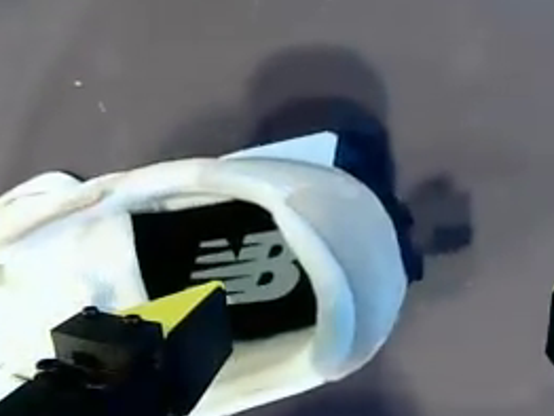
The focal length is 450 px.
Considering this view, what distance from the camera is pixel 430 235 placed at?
214mm

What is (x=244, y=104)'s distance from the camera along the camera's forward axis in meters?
0.218

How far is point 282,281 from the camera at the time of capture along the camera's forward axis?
0.607 feet

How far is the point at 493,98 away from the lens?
20.5cm

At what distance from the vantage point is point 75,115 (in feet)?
0.749

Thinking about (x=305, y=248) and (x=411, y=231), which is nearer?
(x=305, y=248)

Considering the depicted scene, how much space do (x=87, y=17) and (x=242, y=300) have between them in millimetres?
173

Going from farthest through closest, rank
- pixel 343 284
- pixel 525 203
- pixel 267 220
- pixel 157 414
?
pixel 525 203 → pixel 267 220 → pixel 343 284 → pixel 157 414

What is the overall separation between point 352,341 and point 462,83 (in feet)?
0.494

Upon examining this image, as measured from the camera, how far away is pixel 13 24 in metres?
0.229

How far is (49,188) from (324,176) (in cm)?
17.1

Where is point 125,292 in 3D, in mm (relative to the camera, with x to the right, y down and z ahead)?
(-52, 30, 145)

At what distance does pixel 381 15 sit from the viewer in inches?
8.15

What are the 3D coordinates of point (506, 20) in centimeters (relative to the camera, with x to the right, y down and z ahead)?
(12.0, -9.9, 20.0)

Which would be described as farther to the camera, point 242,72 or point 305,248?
point 242,72

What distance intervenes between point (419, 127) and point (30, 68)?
225 millimetres

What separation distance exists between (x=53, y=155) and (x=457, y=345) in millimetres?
242

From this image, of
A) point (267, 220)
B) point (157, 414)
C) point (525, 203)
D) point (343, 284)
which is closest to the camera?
point (157, 414)

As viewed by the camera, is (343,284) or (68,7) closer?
(343,284)

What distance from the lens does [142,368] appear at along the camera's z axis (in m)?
0.077

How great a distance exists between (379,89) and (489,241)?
9.7 cm

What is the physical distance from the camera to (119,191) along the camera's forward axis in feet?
0.472

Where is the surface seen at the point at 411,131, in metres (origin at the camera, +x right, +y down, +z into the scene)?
(0.066, -0.037, 0.211)
